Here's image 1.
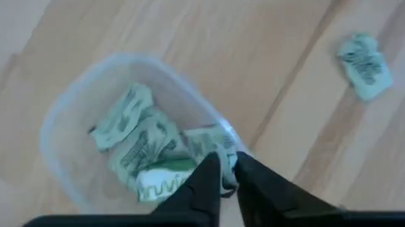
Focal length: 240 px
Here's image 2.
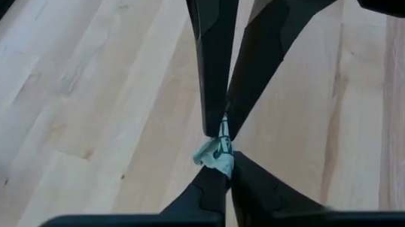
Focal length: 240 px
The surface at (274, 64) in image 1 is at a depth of 7.4 inches.
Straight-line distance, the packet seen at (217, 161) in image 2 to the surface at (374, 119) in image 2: 8.3 inches.
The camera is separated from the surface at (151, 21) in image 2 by 12.8 inches.
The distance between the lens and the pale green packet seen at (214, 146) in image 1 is 5.6 inches.
